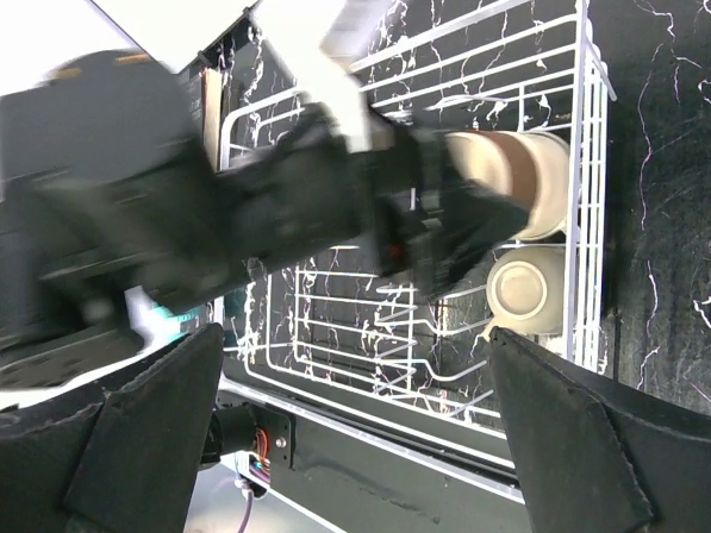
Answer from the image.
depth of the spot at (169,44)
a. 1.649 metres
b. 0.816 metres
b

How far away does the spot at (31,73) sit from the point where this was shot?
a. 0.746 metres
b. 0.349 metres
a

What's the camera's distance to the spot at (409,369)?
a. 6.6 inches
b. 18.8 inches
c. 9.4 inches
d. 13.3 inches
b

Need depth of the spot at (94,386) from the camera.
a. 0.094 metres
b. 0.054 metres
a

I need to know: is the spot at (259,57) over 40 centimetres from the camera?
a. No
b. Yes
b

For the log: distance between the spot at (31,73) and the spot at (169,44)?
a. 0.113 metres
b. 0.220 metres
b

